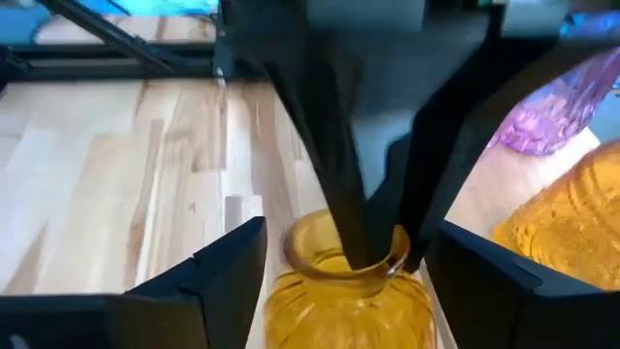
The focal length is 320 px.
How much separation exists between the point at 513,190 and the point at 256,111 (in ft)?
1.145

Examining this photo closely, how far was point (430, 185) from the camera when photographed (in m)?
0.085

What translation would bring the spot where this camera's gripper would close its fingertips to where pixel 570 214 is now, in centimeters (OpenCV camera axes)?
(11.2, 0.0, 4.1)

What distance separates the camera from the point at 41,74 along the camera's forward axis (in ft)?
1.506

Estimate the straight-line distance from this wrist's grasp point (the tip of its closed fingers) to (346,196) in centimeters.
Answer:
3.3

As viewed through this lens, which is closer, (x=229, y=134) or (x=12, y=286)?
(x=12, y=286)

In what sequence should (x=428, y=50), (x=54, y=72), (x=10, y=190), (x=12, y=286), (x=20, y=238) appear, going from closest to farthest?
1. (x=428, y=50)
2. (x=12, y=286)
3. (x=20, y=238)
4. (x=10, y=190)
5. (x=54, y=72)

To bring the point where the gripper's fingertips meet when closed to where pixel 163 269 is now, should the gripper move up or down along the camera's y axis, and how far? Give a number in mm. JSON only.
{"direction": "down", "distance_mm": 80}

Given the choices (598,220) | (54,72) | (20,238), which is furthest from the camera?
(54,72)

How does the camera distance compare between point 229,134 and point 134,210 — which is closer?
point 134,210

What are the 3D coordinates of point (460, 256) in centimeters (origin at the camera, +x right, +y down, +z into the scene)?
(3.7, 2.1, 8.1)

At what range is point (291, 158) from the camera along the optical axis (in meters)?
0.423

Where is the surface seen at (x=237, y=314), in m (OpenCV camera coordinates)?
(-0.019, 0.034, 0.078)

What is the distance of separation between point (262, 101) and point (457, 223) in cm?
35.1

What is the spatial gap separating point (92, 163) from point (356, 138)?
17.36 inches

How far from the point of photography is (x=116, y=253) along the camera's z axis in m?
0.333

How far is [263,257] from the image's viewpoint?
100 mm

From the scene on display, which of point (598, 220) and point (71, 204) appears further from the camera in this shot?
point (71, 204)

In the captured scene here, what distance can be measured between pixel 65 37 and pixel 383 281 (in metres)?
0.667

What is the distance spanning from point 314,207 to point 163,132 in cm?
23.6

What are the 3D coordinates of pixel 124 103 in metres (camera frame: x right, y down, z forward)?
(-0.281, -0.106, 0.457)

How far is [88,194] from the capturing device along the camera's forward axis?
0.370 metres

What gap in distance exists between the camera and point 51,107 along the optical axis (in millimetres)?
441

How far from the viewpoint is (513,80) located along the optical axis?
2.61 inches

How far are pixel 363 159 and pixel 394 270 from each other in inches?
1.42

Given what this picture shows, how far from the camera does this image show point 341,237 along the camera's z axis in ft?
0.297

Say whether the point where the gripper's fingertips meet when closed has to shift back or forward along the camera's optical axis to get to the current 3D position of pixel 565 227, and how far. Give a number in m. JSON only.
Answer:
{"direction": "forward", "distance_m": 0.044}
